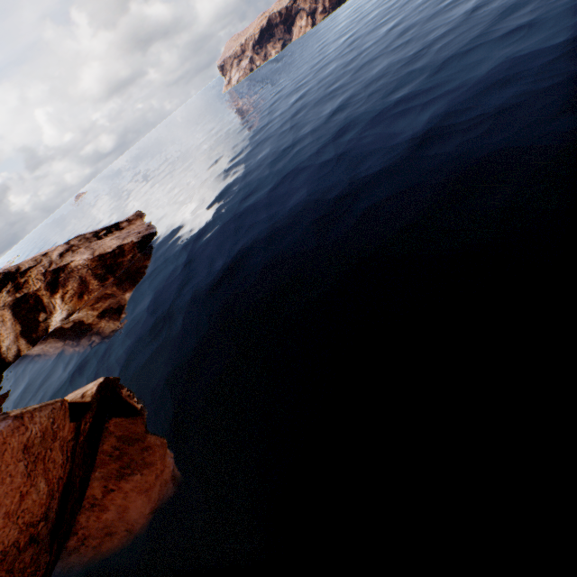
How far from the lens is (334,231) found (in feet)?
70.4

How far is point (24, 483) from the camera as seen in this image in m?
14.6

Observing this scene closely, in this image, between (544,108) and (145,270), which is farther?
(145,270)

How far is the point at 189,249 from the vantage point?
34.7 metres

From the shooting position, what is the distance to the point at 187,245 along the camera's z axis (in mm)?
35719

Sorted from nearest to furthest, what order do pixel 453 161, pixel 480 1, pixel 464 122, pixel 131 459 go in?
1. pixel 131 459
2. pixel 453 161
3. pixel 464 122
4. pixel 480 1

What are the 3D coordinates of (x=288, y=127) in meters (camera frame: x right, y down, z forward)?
(0.07, -25.38, 45.50)

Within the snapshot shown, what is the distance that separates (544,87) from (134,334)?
123 feet

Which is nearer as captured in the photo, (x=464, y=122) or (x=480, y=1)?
(x=464, y=122)

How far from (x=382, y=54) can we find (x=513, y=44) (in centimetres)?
2437

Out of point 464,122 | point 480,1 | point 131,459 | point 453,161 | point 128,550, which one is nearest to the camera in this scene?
point 128,550

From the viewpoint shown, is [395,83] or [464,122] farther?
[395,83]

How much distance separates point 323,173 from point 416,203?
1257 cm

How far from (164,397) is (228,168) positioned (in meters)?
40.7

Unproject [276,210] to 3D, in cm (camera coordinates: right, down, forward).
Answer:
(-122, -783, 2895)

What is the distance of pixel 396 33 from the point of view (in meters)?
47.4

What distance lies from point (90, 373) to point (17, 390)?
53.0 feet

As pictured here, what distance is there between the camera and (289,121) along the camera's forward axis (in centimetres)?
4769

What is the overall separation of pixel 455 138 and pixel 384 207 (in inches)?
298

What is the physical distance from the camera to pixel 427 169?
800 inches

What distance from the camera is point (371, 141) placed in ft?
90.6

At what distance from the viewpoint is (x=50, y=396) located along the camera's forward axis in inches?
1144

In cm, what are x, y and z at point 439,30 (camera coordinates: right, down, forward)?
(1961, -3355, 3747)
